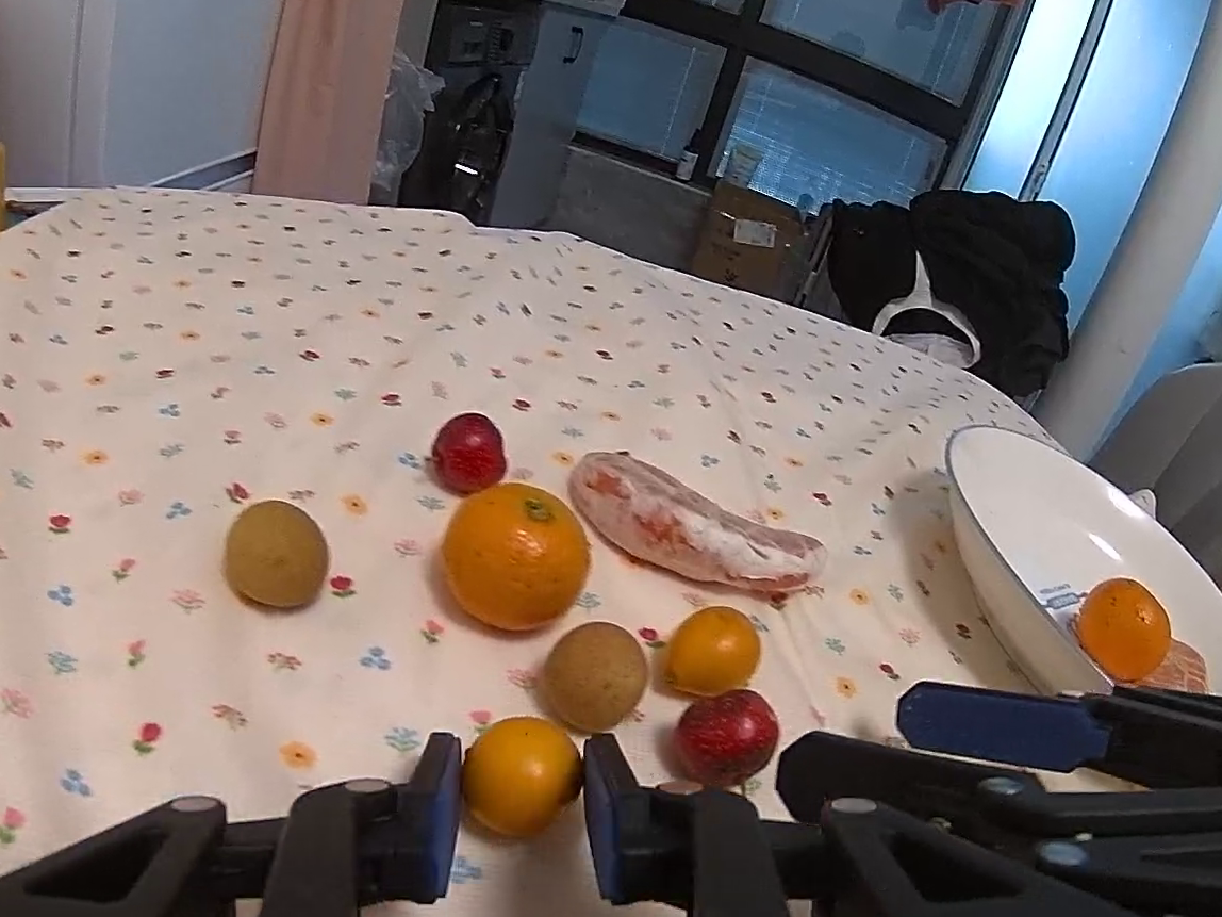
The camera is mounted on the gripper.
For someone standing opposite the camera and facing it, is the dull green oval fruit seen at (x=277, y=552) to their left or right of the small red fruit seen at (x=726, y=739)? right
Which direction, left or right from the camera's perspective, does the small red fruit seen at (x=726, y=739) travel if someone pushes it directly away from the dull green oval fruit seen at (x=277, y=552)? right
